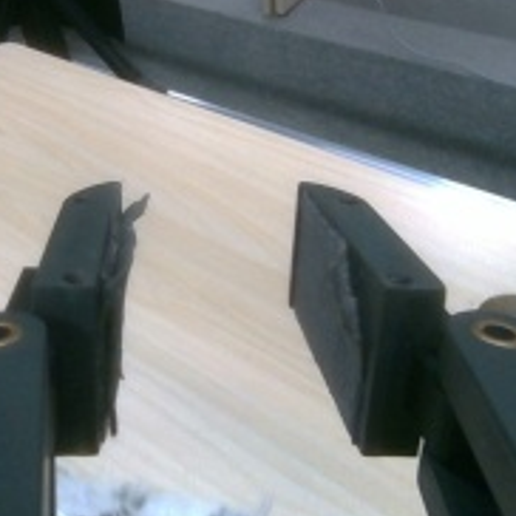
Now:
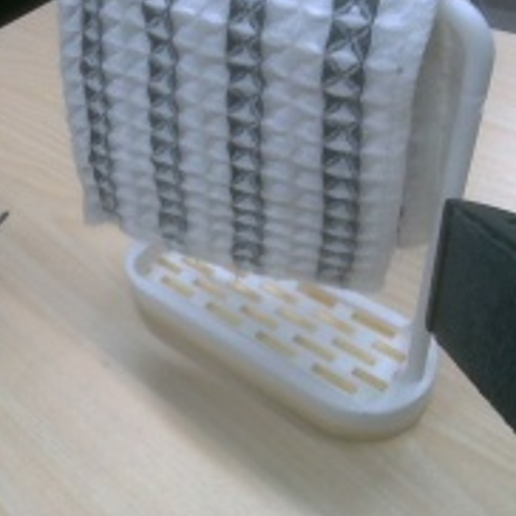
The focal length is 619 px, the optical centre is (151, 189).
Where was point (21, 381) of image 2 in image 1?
out of view
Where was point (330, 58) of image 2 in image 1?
out of view
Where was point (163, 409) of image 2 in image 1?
out of view
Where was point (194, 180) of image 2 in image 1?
out of view
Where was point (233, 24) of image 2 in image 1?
out of view
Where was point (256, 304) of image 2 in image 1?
out of view
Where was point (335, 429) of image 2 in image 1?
out of view
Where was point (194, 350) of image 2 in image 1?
out of view
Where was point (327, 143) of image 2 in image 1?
out of view
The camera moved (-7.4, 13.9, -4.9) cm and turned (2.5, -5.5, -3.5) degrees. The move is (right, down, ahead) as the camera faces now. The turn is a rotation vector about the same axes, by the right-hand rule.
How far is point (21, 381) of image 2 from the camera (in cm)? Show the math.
Match in image 1: out of view, so can't triangulate
Depth by eye ≈ 31.9 cm
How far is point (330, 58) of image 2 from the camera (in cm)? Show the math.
Match in image 1: out of view, so can't triangulate
Depth by eye ≈ 17.3 cm
